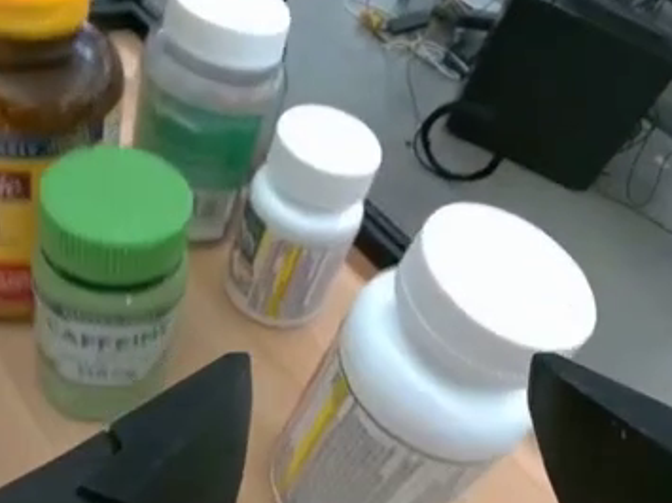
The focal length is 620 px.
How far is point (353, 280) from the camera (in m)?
0.382
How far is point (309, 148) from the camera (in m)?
0.239
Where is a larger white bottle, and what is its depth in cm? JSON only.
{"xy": [430, 381], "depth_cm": 16.5}
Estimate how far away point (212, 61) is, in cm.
24.7
